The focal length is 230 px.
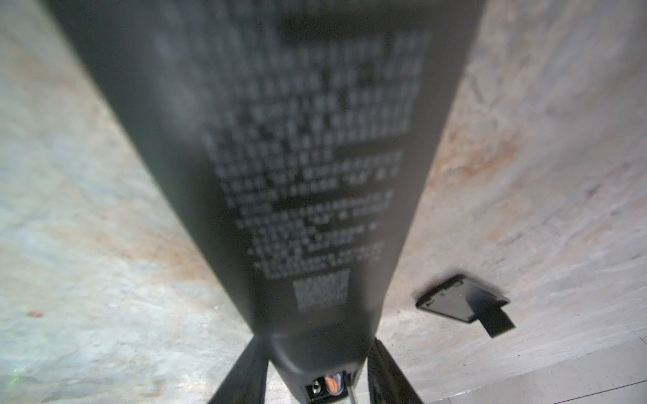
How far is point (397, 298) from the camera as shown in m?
0.097

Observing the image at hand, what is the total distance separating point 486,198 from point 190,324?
0.336 feet

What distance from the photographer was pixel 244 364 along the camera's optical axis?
73mm

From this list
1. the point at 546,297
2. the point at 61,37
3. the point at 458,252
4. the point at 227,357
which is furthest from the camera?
the point at 546,297

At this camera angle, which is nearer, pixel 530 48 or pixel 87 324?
pixel 530 48

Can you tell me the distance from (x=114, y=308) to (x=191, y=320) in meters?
0.022

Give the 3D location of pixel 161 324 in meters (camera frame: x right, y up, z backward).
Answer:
(-0.052, -0.035, -0.078)

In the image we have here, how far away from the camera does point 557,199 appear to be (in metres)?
0.068

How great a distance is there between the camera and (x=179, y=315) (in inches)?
2.98

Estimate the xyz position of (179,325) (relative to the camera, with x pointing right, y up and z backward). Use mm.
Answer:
(-47, -37, -80)

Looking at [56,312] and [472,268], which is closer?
[56,312]

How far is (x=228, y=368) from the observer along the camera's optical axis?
120 millimetres

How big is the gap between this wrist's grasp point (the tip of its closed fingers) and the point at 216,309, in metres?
0.042

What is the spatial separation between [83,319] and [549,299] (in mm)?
220

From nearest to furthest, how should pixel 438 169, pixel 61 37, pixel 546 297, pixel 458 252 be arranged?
1. pixel 61 37
2. pixel 438 169
3. pixel 458 252
4. pixel 546 297

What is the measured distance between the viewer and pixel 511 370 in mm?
331

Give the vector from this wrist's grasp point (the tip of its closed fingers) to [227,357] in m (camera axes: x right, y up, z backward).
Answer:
(-0.039, -0.012, -0.014)

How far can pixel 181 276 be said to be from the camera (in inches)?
2.45

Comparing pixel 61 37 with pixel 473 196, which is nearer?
pixel 61 37

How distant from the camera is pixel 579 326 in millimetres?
202

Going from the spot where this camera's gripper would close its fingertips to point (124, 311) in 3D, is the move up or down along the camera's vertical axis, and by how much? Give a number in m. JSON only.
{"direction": "up", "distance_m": 0.024}

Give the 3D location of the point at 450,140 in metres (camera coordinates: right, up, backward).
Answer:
(0.029, 0.015, -0.048)

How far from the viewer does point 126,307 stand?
68mm

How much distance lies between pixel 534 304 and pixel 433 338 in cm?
6.2

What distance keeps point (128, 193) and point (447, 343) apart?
0.662ft

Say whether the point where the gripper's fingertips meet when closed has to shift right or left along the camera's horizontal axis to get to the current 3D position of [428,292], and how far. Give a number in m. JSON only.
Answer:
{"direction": "right", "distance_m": 0.051}

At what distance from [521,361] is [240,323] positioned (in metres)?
0.391
